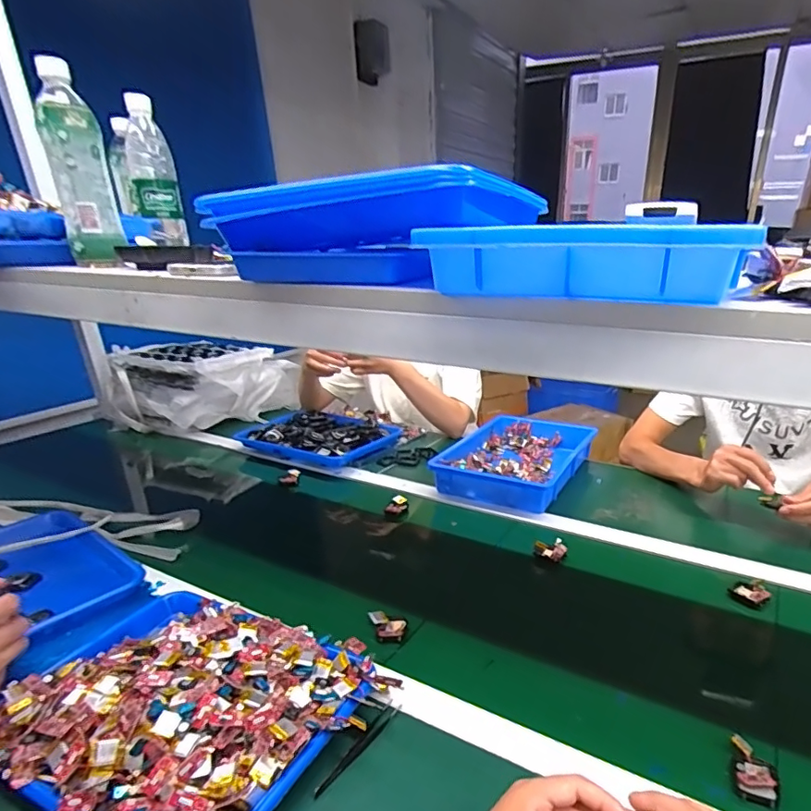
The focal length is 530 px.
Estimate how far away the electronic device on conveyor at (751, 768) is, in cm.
48.9
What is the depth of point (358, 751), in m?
0.515
